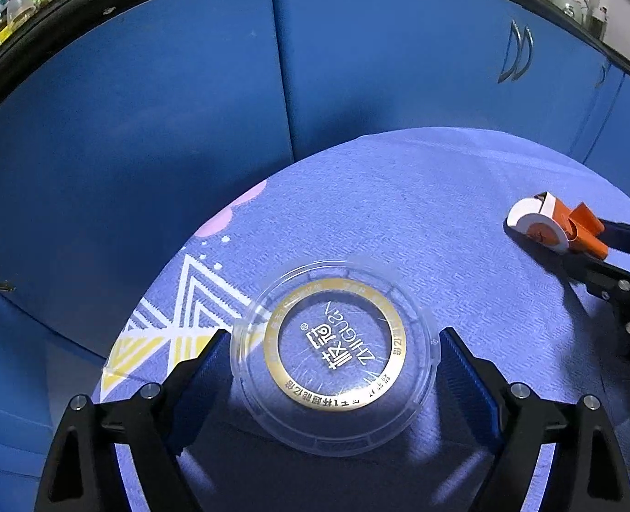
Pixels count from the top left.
### From where this photo was taken, how far away is the spot at pixel 451,437? Reply in plain English.
Looking through the camera, the spot at pixel 451,437 is about 4 inches away.

### camera to the spot at pixel 391,129 distance pls
Reply in plain English.
Looking through the camera, the spot at pixel 391,129 is about 13 inches away.

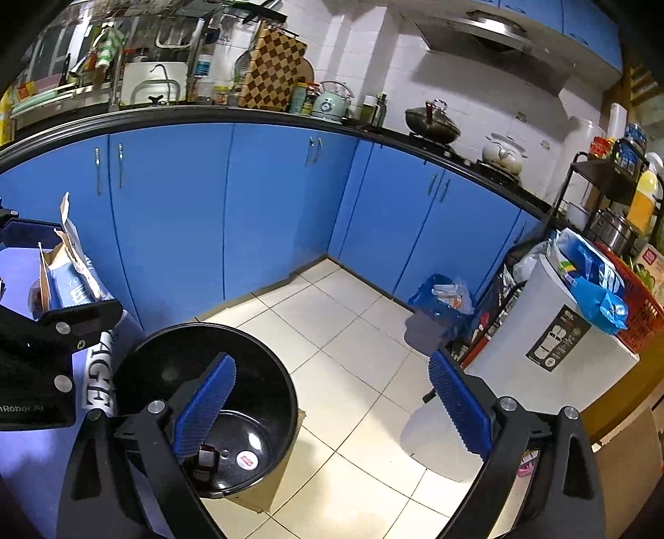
### From where this photo was taken, how far away is the spot at pixel 379,83? Reply in plain English.
Looking through the camera, the spot at pixel 379,83 is about 52 inches away.

### camera to the spot at pixel 266,275 distance pls
Reply in plain English.
Looking through the camera, the spot at pixel 266,275 is about 45 inches away.

